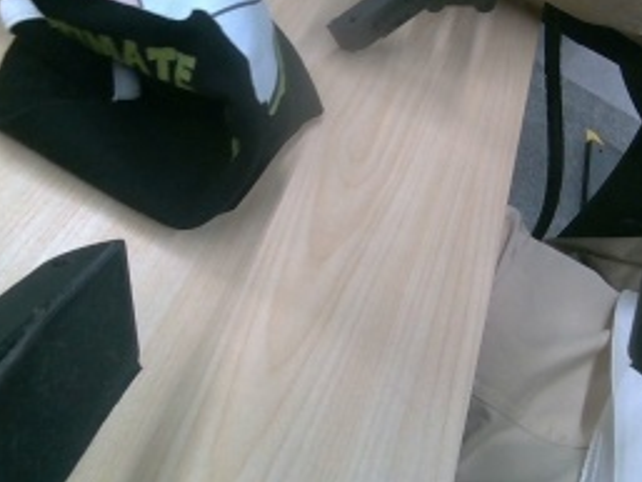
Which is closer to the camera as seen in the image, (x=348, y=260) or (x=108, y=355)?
(x=108, y=355)

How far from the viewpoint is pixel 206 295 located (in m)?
0.18

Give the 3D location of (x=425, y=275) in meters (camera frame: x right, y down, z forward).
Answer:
(0.041, 0.014, 0.214)

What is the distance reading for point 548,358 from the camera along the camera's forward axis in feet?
0.94

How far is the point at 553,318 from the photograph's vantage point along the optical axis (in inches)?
11.89

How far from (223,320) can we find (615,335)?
229 millimetres

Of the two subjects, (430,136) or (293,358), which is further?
(430,136)

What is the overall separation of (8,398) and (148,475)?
0.10 m

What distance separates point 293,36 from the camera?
0.25m

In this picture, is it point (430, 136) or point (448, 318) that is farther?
point (430, 136)

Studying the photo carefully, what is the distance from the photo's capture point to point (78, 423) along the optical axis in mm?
76

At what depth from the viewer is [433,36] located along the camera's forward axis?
0.944 feet

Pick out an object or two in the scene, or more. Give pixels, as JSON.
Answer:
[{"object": "garment", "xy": [156, 88]}]

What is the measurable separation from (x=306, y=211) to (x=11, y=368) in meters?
0.15

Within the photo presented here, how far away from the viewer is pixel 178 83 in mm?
152

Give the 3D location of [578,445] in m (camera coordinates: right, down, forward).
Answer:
(0.129, 0.103, 0.272)

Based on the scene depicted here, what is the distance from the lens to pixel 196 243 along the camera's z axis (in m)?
0.18

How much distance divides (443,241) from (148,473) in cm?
13.9
